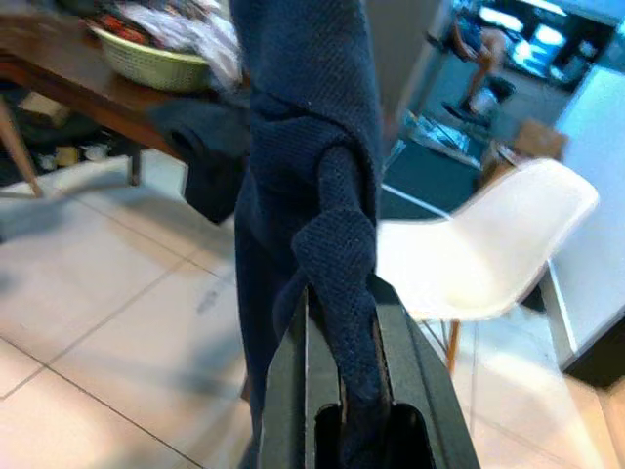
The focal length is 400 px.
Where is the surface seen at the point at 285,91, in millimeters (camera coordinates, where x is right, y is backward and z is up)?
(-7, -99, 35)

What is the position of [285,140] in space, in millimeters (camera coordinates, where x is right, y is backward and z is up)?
(-7, -99, 23)

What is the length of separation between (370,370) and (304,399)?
0.013 m

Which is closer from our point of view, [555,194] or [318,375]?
[318,375]

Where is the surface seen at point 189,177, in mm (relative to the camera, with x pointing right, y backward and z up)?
(-217, -706, 94)

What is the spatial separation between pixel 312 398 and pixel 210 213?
712mm

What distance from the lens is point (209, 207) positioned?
0.739 metres

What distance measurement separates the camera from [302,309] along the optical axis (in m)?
0.077

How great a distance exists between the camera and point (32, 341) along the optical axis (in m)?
1.031

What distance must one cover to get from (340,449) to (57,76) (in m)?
0.969

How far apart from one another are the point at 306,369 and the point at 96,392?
43.58 inches

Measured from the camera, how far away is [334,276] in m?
0.076

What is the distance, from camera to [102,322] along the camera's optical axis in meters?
1.125

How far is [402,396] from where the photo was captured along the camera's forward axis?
65 mm

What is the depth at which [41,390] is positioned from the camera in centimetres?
94.3

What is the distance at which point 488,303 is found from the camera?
3.048ft

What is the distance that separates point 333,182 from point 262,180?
2.5 cm

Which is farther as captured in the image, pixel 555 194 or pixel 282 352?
pixel 555 194

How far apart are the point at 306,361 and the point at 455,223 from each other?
1.214 metres

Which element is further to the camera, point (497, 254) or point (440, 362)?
point (497, 254)

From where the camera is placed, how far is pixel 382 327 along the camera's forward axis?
0.074m
